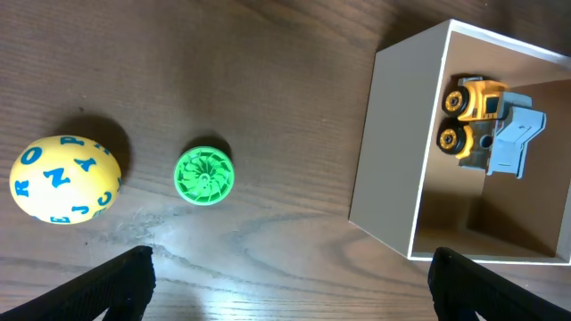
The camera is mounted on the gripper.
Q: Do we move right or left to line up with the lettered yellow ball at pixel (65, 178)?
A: Left
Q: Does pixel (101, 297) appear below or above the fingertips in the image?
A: Below
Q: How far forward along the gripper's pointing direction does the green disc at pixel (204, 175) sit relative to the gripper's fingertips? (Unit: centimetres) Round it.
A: 15 centimetres
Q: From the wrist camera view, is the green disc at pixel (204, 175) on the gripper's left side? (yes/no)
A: Yes
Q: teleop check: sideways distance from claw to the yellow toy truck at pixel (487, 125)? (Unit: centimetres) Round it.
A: 21 centimetres to the right
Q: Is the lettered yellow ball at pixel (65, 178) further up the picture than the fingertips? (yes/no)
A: Yes
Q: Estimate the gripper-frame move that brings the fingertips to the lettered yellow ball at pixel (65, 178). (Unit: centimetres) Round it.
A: 15 centimetres to the left / 2 centimetres down / 9 centimetres forward
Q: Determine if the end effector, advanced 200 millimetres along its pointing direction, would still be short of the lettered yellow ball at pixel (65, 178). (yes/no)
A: No
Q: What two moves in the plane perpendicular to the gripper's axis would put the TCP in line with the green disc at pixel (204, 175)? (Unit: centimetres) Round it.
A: 7 centimetres to the left / 5 centimetres down
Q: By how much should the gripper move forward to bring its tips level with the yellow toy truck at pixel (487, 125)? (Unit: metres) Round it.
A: 0.21 metres
